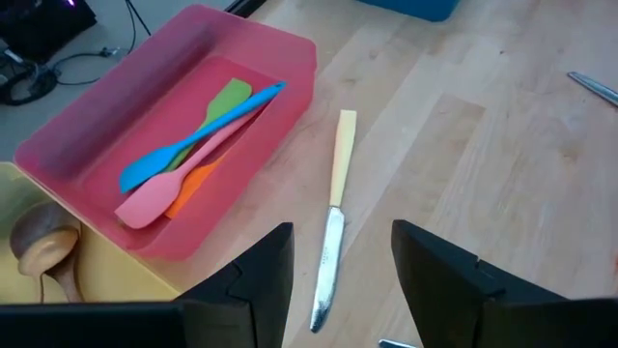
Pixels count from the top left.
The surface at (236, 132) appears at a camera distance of 355 mm.
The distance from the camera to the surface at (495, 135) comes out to 317 mm.
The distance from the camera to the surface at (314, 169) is 320 mm.
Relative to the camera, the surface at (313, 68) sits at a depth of 330 mm.
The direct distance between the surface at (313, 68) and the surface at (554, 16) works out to 325 mm.
